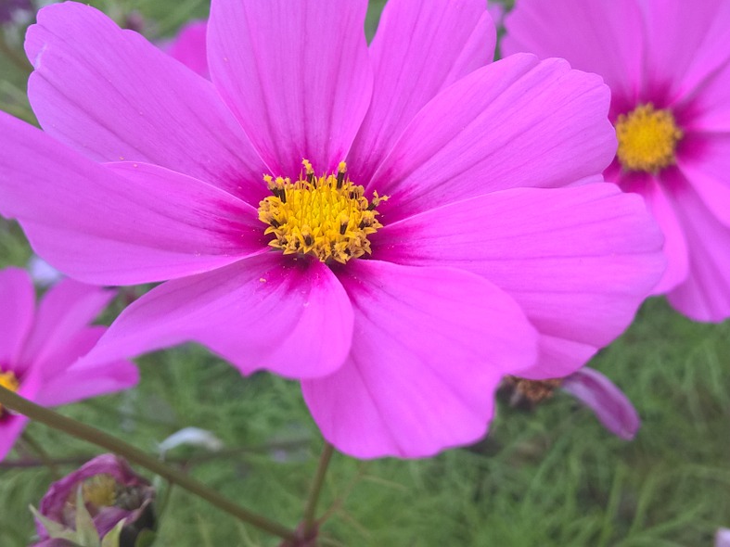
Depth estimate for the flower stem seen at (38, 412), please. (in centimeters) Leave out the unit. 10.3
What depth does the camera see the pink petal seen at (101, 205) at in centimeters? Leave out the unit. 10.3
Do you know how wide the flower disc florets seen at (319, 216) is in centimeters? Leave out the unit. 1.2
